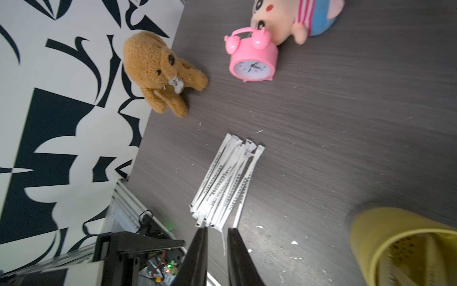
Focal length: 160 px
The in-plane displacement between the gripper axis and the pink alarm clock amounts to 6.3 cm to the right and 9.8 cm up.
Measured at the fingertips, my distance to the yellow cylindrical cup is 24.6 cm.
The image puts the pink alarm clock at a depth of 31.7 cm.
